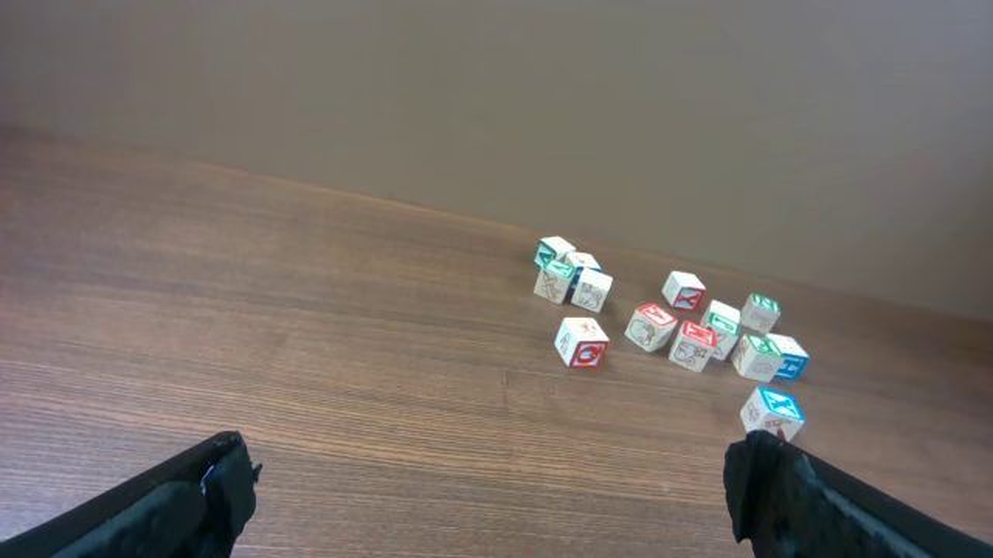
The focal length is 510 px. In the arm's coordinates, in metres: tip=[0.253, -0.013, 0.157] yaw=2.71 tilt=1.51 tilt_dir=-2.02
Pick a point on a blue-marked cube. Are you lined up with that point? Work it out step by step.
Blue-marked cube: at (770, 411)
Where the gripper would land, going straight down: below the image
Error right in the image ≈ 0.250 m
Error up in the image ≈ 0.217 m
Image right, in the arm's axes = (cos(yaw), sin(yaw)) = (cos(2.71), sin(2.71)) = (-0.908, 0.418)
Image up, in the arm's axes = (-sin(yaw), cos(yaw)) = (-0.418, -0.908)
Move = error right · image right + error up · image up = 0.250 · (-0.908, 0.418) + 0.217 · (-0.418, -0.908) = (-0.318, -0.093) m
Goal = tip + move = (0.253, -0.013) + (-0.318, -0.093) = (-0.065, -0.106) m
Length of the move = √((-0.318)² + (-0.093)²) = 0.331 m
Lined up (within 0.02 m)? 0.331 ≥ 0.02, so no
